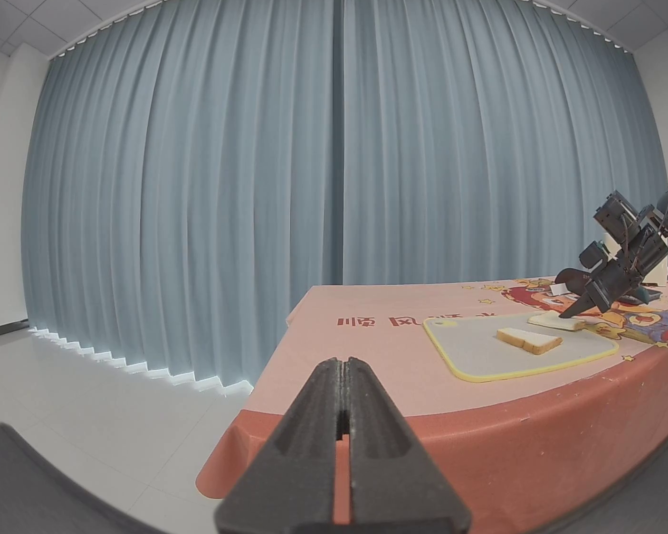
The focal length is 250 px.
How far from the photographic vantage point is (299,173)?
46.86 inches

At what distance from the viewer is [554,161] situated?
3.748 ft

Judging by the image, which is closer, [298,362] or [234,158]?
[298,362]

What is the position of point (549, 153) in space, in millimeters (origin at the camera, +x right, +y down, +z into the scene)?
(1365, -677, 1137)

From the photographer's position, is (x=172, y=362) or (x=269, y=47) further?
(x=172, y=362)

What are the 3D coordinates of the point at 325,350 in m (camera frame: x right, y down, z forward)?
(-0.012, 0.114, 0.333)

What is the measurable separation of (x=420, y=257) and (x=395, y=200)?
0.321m

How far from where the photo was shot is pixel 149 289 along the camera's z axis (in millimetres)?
1323

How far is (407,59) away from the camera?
43.56 inches

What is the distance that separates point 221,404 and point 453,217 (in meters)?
1.619

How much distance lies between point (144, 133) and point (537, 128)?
2.483m

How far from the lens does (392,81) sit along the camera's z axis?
1125 millimetres

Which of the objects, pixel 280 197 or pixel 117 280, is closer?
pixel 280 197

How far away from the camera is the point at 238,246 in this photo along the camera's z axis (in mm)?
1287

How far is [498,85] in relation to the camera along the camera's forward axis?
43.18 inches

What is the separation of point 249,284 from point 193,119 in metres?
1.012

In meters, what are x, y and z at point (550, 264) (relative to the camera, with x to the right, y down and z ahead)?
(1.334, 0.017, 1.231)

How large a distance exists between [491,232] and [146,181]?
2033 millimetres

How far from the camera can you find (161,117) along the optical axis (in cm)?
117.7

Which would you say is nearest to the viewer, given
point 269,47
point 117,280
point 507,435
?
point 507,435

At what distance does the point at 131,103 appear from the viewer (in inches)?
46.01

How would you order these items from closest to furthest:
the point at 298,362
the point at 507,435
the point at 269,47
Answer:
the point at 507,435
the point at 298,362
the point at 269,47

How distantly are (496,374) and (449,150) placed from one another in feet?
4.175
